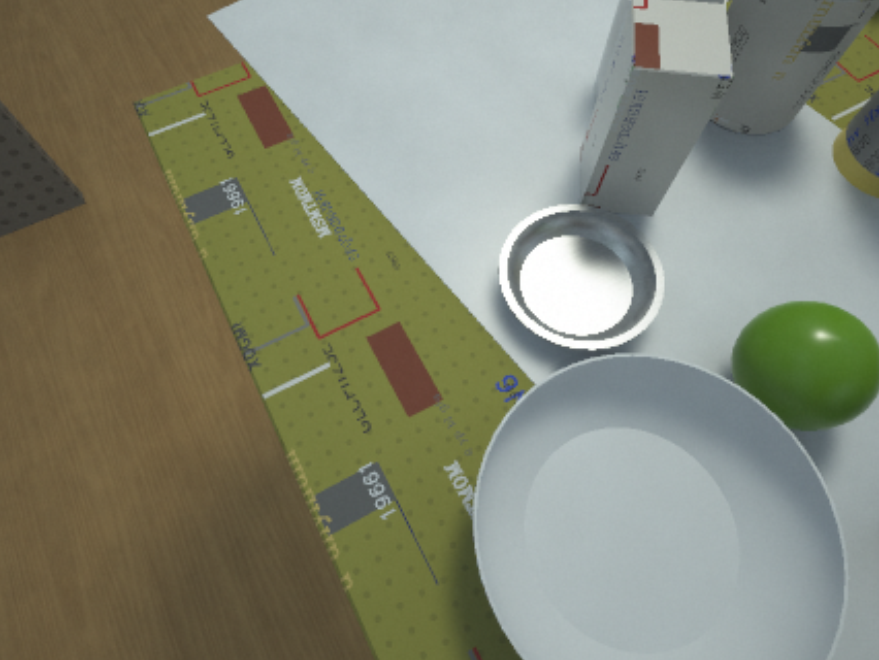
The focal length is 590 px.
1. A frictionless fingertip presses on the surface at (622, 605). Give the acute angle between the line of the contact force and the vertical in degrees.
0
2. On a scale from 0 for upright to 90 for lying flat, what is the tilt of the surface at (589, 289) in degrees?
90
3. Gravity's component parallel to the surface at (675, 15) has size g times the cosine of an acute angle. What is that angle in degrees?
90
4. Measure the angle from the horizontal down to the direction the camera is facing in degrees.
66
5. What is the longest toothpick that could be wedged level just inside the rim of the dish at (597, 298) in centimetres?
9
